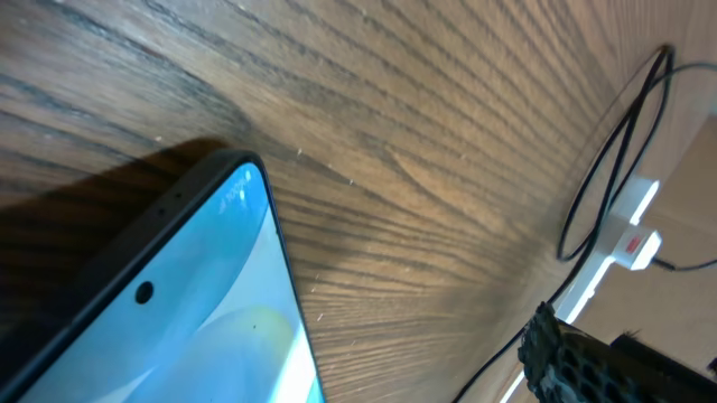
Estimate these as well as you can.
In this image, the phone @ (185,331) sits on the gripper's left.
